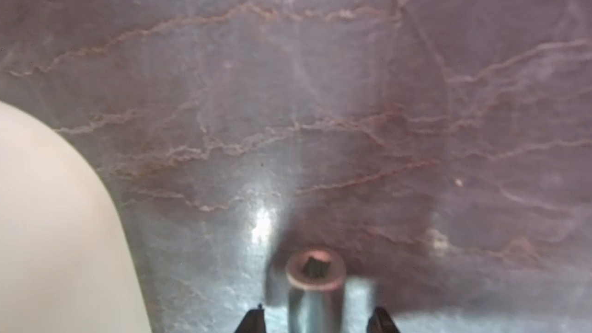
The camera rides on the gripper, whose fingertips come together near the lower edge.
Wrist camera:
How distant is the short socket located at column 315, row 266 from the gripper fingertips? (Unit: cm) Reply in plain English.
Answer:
The distance separating the short socket from the fingertips is 2.3 cm.
